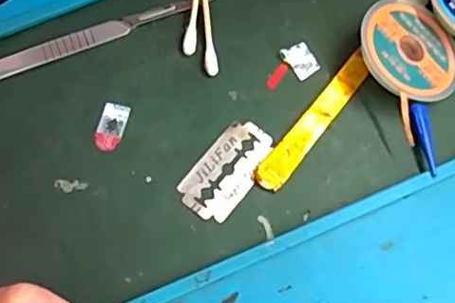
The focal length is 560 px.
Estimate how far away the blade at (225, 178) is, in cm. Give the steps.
Edge pixels: (261, 128), (193, 212)
Physical size ~ 4.2 cm
Size in pixels = sqrt((261 - 193)**2 + (212 - 128)**2) = 108 px
Distance = focal length * physical size / size in pixels = 560 * 4.2 / 108 = 21.8 cm
